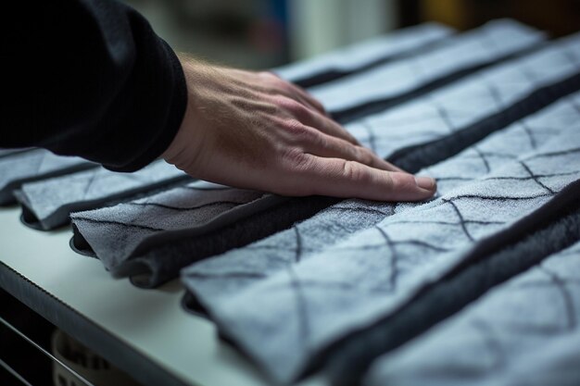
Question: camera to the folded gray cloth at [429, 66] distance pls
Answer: 35.0 in

